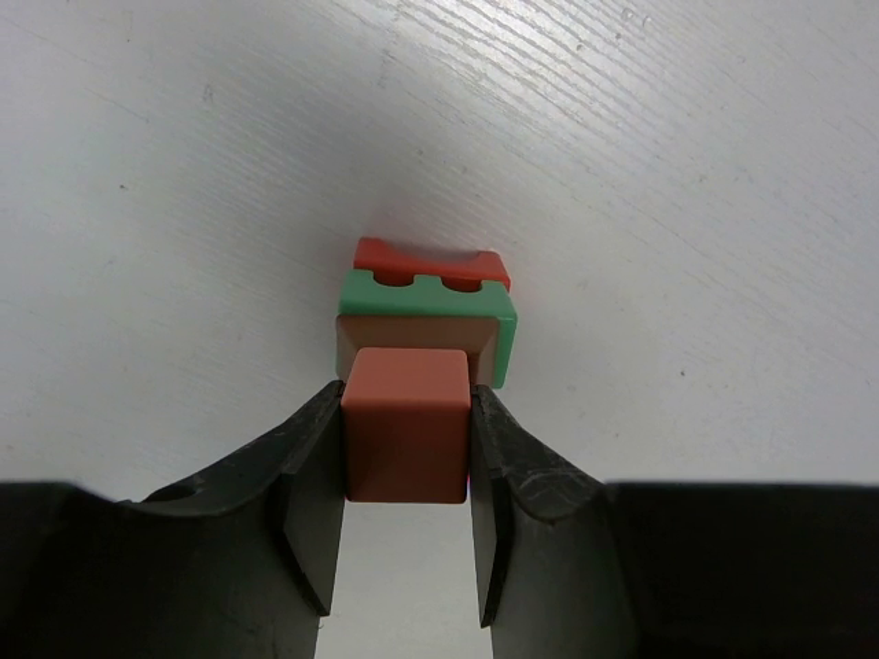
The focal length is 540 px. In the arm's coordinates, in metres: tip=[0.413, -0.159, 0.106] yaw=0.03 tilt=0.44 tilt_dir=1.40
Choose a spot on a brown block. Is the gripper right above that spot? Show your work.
Brown block: pixel (471, 335)
Where the gripper would land: (409, 395)
Offset right in the picture ≈ 0.021 m
Offset up in the picture ≈ 0.006 m
Picture right, in the arm's axes = (cos(yaw), sin(yaw)) = (cos(0.03), sin(0.03)) = (1.000, 0.030)
Picture up, in the arm's axes = (-sin(yaw), cos(yaw)) = (-0.030, 1.000)
Move = offset right * picture right + offset up * picture up = 0.021 * (1.000, 0.030) + 0.006 * (-0.030, 1.000) = (0.021, 0.007) m
New position = tip + move = (0.413, -0.159) + (0.021, 0.007) = (0.434, -0.152) m
Length of the move = sqrt(0.021^2 + 0.007^2) = 0.022 m
Lined up (within 0.02 m)? 0.022 >= 0.02, so no
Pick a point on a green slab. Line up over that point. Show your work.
Green slab: pixel (426, 295)
Where the gripper would land: (409, 395)
Offset right in the picture ≈ 0.008 m
Offset up in the picture ≈ 0.012 m
Picture right, in the arm's axes = (cos(yaw), sin(yaw)) = (cos(0.03), sin(0.03)) = (1.000, 0.030)
Picture up, in the arm's axes = (-sin(yaw), cos(yaw)) = (-0.030, 1.000)
Move = offset right * picture right + offset up * picture up = 0.008 * (1.000, 0.030) + 0.012 * (-0.030, 1.000) = (0.008, 0.012) m
New position = tip + move = (0.413, -0.159) + (0.008, 0.012) = (0.421, -0.147) m
Length of the move = sqrt(0.008^2 + 0.012^2) = 0.014 m
Lined up already (within 0.02 m)? 0.014 < 0.02, so yes
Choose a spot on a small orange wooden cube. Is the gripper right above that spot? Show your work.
Small orange wooden cube: pixel (407, 394)
Where the gripper would land: (409, 395)
Offset right in the picture ≈ -0.001 m
Offset up in the picture ≈ 0.011 m
Picture right, in the arm's axes = (cos(yaw), sin(yaw)) = (cos(0.03), sin(0.03)) = (1.000, 0.030)
Picture up, in the arm's axes = (-sin(yaw), cos(yaw)) = (-0.030, 1.000)
Move = offset right * picture right + offset up * picture up = -0.001 * (1.000, 0.030) + 0.011 * (-0.030, 1.000) = (-0.001, 0.011) m
New position = tip + move = (0.413, -0.159) + (-0.001, 0.011) = (0.412, -0.148) m
Length of the move = sqrt((-0.001)^2 + 0.011^2) = 0.011 m
Lined up (within 0.02 m)? 0.011 < 0.02, so yes
